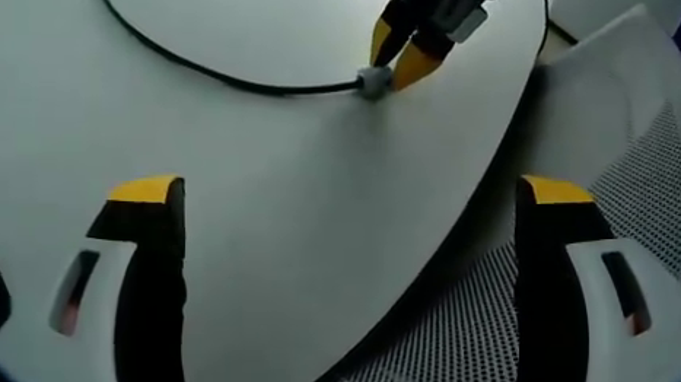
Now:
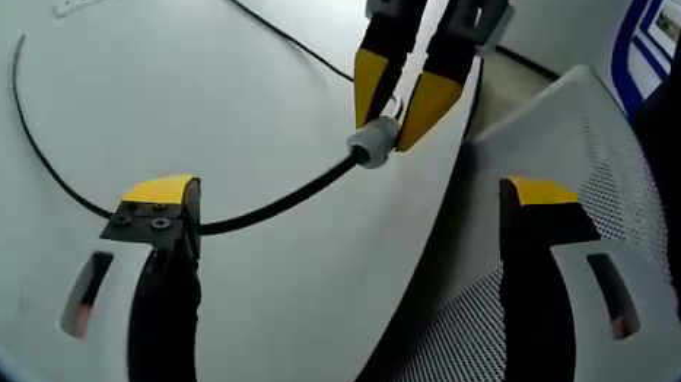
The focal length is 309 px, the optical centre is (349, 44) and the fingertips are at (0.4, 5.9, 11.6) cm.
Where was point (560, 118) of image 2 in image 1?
[626, 54]
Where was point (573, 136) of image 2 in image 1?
[641, 71]
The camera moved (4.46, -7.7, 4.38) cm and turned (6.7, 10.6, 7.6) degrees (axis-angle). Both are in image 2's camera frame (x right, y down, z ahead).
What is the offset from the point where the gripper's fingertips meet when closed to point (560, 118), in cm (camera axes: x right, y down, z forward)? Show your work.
Same point in image 1: (626, 54)
Lens distortion: too large to triangulate
Estimated depth ~ 25.5 cm
Right of the camera ~ 21.5 cm
Down from the camera ~ 7.6 cm
From the fingertips = (right, down, depth) - fingertips = (21.5, 7.6, 25.5) - (0.4, 5.9, 11.6) = (21.1, 1.7, 13.9) cm
Between the fingers? no
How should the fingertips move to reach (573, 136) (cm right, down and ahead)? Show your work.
Same point in image 1: (641, 71)
Lens distortion: too large to triangulate
Estimated depth ~ 22.6 cm
Right of the camera ~ 21.2 cm
Down from the camera ~ 8.7 cm
From the fingertips = (right, down, depth) - fingertips = (21.2, 8.7, 22.6) - (0.4, 5.9, 11.6) = (20.8, 2.8, 11.0) cm
Between the fingers? no
